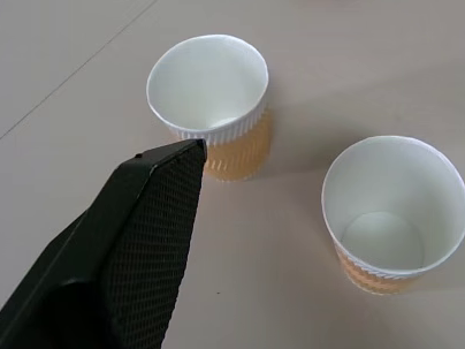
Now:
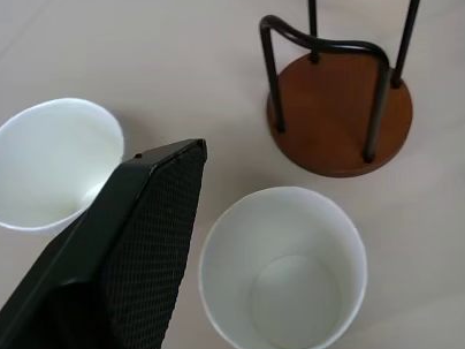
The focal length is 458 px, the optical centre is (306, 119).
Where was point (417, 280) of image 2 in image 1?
out of view
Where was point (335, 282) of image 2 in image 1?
[421, 243]
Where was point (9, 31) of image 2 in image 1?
out of view
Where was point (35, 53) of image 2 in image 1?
[180, 4]
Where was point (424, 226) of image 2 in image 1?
out of view
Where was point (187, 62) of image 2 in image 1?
[310, 33]
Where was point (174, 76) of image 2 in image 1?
[297, 42]
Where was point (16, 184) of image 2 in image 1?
[171, 100]
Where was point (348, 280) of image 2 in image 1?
[438, 237]
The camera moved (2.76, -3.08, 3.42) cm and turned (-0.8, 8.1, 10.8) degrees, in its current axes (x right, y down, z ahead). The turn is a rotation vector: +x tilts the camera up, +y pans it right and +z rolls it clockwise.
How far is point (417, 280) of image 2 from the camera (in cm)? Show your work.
In image 1: out of view, so can't triangulate
Depth by eye ~ 27.2 cm
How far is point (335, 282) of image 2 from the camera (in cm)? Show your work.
In image 1: (421, 243)
Lens distortion: small
With the camera's turn undone = (421, 243) rotated by (0.8, -8.1, -10.8) degrees = (374, 216)
Disparity in y = 216 - 282 = -66 px
Pixels from centre = 216 - 119 = 97 px
Depth = (focal length * move down - pixels from centre * move ahead) / disparity = (458 * (-3.08) - 97 * 3.42) / (-66) = (-1410.64 - 331.74) / (-66) = -1742.38 / (-66) = 26.4 cm
